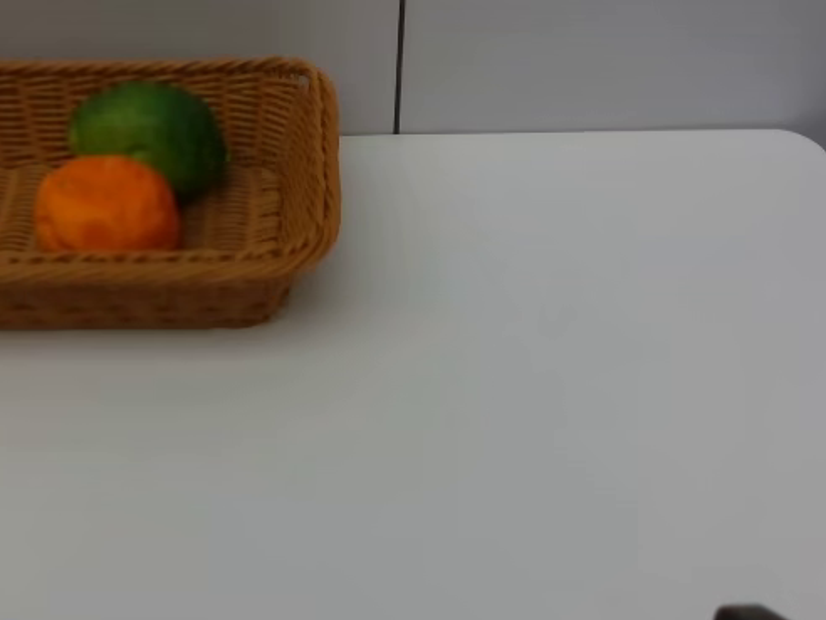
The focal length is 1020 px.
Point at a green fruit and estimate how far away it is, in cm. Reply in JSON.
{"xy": [156, 125], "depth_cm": 58.3}
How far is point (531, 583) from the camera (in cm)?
45.0
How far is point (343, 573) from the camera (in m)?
0.453
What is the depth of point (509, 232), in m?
0.623
